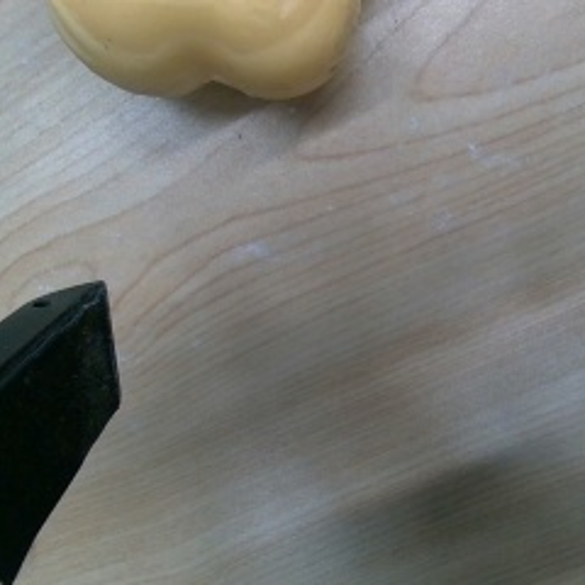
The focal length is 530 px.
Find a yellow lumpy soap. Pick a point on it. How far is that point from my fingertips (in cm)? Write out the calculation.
Where the fingertips would meet: at (367, 327), depth ≈ 11.4 cm
Yellow lumpy soap: at (208, 42), depth ≈ 8.3 cm
Forward = object depth - fingertip depth = 8.3 - 11.4 = -3.1 cm
Right of the fingertips ≈ -2.7 cm
Down from the fingertips ≈ -4.7 cm
Straight-line distance = √(forward² + right² + down²) = √((-3.1)² + (-2.7)² + (-4.7)²) = 6.2 cm
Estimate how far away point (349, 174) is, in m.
0.115
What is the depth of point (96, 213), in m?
0.121
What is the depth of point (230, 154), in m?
0.116
